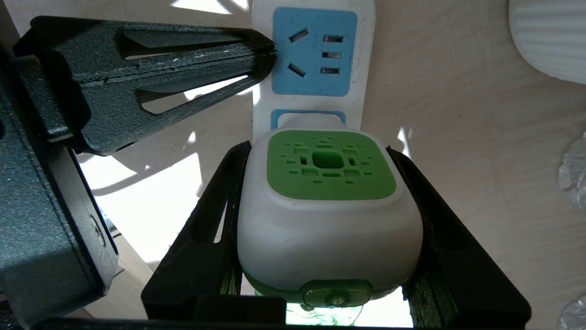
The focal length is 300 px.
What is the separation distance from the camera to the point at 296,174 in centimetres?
8.4

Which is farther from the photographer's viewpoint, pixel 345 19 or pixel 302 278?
pixel 345 19

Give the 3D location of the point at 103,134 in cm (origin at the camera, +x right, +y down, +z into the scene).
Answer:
(-6.6, -1.1, 10.2)

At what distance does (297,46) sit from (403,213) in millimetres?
108

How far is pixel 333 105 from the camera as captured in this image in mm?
167

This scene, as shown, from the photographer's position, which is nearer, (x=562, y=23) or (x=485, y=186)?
(x=562, y=23)

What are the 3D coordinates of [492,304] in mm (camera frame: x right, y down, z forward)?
(42, 29, 62)

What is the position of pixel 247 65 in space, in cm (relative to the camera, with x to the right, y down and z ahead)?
(-2.1, -4.5, 13.3)

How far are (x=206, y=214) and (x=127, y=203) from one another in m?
0.143

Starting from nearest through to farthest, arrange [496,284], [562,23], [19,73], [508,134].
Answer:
[496,284]
[19,73]
[562,23]
[508,134]

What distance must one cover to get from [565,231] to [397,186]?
22.5 cm

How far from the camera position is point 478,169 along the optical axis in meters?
0.193

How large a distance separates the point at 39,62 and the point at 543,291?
357 millimetres

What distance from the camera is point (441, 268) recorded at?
7.0cm

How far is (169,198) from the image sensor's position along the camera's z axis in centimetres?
19.6

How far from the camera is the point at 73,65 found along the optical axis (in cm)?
9.6

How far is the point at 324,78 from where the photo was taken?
160 millimetres

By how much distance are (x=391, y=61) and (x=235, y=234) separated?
12.9cm

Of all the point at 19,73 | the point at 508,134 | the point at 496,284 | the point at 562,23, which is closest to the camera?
the point at 496,284

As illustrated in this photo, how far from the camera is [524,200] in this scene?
20.5 centimetres

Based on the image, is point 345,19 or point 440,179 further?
point 440,179

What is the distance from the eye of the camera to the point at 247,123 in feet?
0.567
